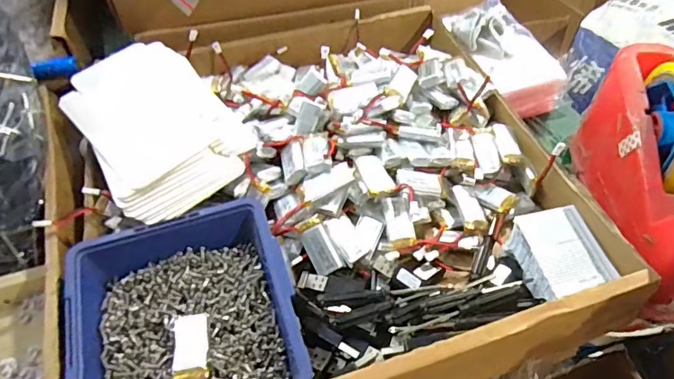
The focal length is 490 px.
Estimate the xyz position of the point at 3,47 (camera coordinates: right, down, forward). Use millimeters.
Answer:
(-223, -96, 371)

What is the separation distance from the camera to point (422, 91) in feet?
1.415

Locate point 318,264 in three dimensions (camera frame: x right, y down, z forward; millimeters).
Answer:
(-12, 55, 357)

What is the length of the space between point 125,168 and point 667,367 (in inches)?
30.78

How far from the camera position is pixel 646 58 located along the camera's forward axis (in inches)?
14.40

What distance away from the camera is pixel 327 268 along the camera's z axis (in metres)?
0.354

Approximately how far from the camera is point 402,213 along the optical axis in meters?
0.368

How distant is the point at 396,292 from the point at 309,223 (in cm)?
7.9

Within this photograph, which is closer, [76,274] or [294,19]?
[76,274]

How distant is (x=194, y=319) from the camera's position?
31.3 centimetres

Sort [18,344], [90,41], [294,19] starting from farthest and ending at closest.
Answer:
[90,41] > [294,19] > [18,344]

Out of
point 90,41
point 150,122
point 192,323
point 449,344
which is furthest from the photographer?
point 90,41

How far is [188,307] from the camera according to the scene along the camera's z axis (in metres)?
0.327

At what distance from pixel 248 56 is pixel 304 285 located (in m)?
0.257

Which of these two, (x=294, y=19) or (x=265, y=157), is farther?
(x=294, y=19)

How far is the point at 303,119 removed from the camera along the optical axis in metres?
0.412

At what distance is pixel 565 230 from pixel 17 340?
388 mm

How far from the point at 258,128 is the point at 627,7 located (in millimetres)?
1011

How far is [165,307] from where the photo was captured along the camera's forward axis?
12.87 inches

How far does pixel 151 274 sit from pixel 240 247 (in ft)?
0.190

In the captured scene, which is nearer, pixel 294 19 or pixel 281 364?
pixel 281 364

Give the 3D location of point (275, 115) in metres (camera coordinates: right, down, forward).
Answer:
(-0.050, -0.061, 0.426)

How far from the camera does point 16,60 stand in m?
0.385
